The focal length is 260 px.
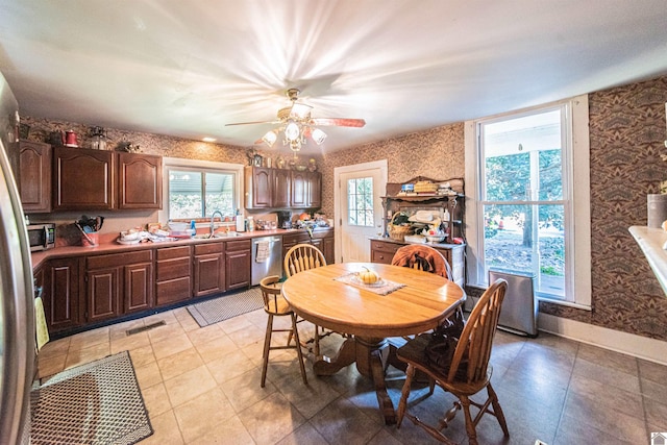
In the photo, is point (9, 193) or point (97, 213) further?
point (97, 213)

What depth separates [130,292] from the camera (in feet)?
10.2

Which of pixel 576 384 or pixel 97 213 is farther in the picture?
pixel 97 213

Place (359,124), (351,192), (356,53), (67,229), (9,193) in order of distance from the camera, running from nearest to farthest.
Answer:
(9,193) → (356,53) → (359,124) → (67,229) → (351,192)

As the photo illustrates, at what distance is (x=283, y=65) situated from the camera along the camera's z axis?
6.32ft

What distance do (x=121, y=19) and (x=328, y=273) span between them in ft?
7.07

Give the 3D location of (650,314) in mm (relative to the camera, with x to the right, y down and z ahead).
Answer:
(2829, 818, 2309)

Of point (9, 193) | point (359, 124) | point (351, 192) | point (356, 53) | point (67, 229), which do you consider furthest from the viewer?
point (351, 192)

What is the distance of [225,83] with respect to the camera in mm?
2223

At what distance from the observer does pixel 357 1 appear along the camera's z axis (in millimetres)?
1353

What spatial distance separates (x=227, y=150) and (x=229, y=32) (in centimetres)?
317

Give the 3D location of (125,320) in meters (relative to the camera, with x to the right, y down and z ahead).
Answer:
(-2.53, 1.19, 3.15)

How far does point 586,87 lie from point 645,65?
1.26ft

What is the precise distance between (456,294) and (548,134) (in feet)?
7.81

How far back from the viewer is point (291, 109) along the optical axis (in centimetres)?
223

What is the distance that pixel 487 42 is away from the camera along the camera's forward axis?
67.2 inches

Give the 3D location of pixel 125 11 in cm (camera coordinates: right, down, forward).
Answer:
(-113, -115, 141)

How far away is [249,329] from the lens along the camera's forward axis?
2.91 metres

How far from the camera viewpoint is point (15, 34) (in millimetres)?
1571

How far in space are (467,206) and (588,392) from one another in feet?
6.85

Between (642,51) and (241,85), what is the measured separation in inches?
119

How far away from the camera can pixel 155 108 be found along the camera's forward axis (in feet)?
9.18

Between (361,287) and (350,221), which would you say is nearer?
(361,287)
